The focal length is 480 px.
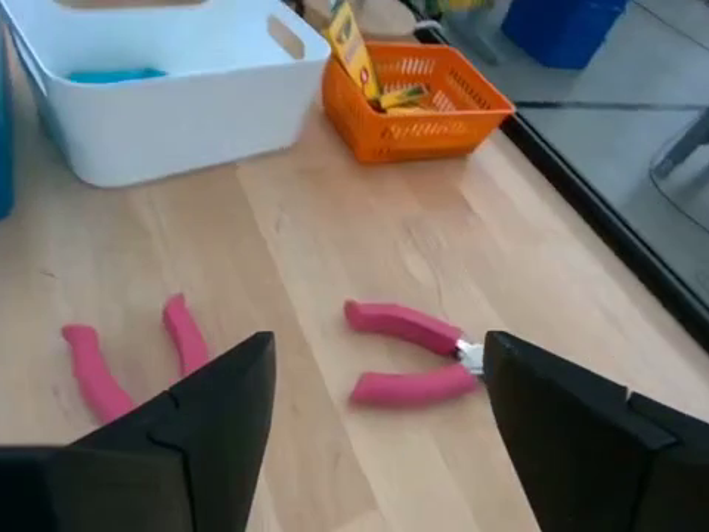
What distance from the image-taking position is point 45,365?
0.229m

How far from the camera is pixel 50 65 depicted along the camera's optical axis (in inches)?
13.60

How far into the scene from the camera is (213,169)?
1.167 ft

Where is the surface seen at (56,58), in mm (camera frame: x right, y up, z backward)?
(-223, 155, -345)

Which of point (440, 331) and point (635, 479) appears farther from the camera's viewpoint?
point (440, 331)

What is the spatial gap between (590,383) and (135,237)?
0.282 metres

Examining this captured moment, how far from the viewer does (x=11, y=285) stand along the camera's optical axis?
25.0cm

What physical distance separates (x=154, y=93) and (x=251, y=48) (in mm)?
168

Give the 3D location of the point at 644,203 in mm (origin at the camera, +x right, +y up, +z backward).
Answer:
(1357, 294, -2286)

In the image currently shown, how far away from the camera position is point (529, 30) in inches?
119.50

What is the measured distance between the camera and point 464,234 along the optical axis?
390 millimetres

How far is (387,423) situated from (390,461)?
0.068ft

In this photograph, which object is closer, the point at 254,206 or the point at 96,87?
the point at 96,87

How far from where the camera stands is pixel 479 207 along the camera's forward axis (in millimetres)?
420

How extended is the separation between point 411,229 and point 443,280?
0.165ft

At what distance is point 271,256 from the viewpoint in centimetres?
31.8

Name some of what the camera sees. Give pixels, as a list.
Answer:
- orange basket (427, 101)

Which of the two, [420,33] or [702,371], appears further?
[420,33]
